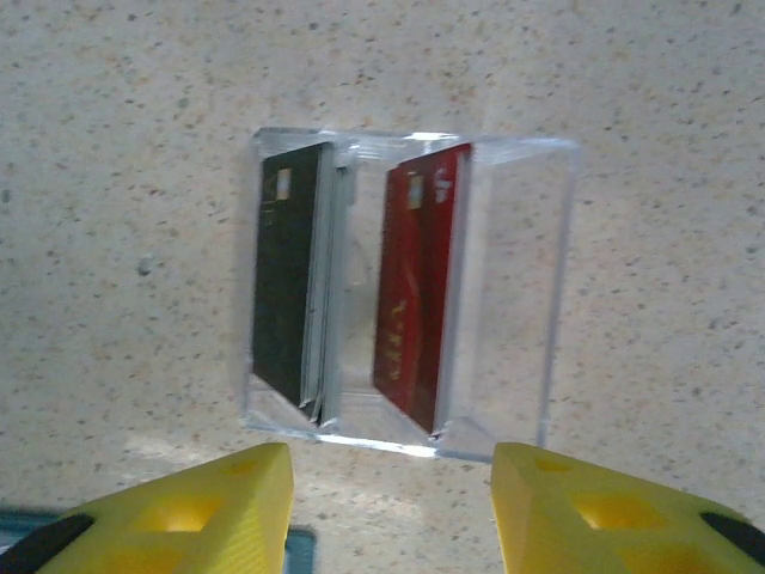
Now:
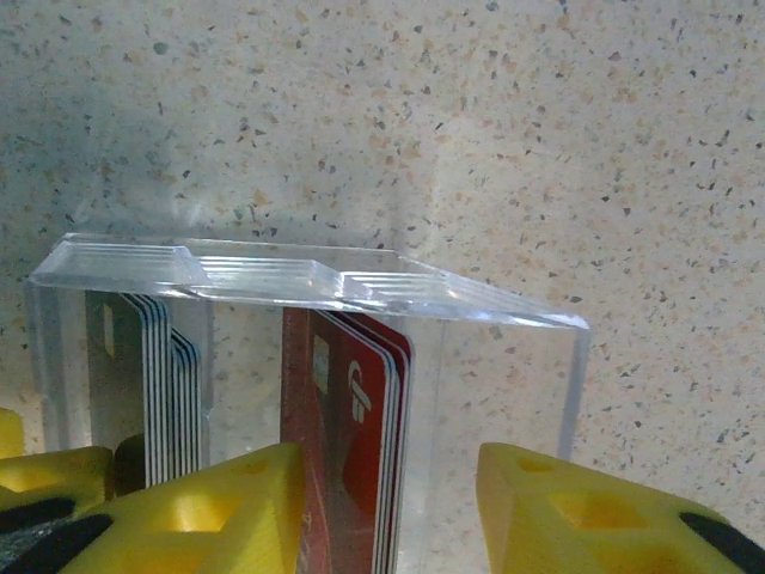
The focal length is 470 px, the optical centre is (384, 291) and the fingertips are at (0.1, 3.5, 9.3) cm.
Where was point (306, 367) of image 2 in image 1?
[403, 204]
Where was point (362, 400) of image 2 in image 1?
[444, 186]
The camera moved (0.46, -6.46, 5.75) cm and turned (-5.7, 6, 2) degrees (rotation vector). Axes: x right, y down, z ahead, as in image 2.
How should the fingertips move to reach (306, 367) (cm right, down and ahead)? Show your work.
Match in image 1: (403, 204)
Lens distortion: small
Without the rotation = (403, 204) rotated by (5.7, -6, -2) degrees = (350, 155)
Disparity in y = 155 - 367 = -212 px
Pixels from centre = 155 - 291 = -136 px
Depth = (focal length * move down - pixels from centre * move ahead) / disparity = (470 * (-6.46) - (-136) * 5.75) / (-212) = (-3036.2 - (-782)) / (-212) = -2254.2 / (-212) = 10.6 cm
Right of the camera = (x - centre x) * depth / focal length = (306 - 384) * 10.6 / 470 = -1.8 cm
Down from the camera = (y - centre y) * depth / focal length = (367 - 291) * 10.6 / 470 = 1.7 cm
Offset = (right, down, depth) - fingertips = (-1.8, 1.7, 10.6) - (0.1, 3.5, 9.3) = (-1.9, -1.8, 1.3) cm
Between the fingers? no
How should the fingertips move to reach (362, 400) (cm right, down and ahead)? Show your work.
Match in image 1: (444, 186)
Lens distortion: small
Without the rotation = (444, 186) rotated by (5.7, -6, -2) degrees = (391, 135)
Disparity in y = 135 - 400 = -265 px
Pixels from centre = 135 - 291 = -156 px
Depth = (focal length * move down - pixels from centre * move ahead) / disparity = (470 * (-6.46) - (-156) * 5.75) / (-265) = (-3036.2 - (-897)) / (-265) = -2139.2 / (-265) = 8.1 cm
Right of the camera = (x - centre x) * depth / focal length = (362 - 384) * 8.1 / 470 = -0.4 cm
Down from the camera = (y - centre y) * depth / focal length = (400 - 291) * 8.1 / 470 = 1.9 cm
Offset = (right, down, depth) - fingertips = (-0.4, 1.9, 8.1) - (0.1, 3.5, 9.3) = (-0.5, -1.6, -1.2) cm
Between the fingers? no
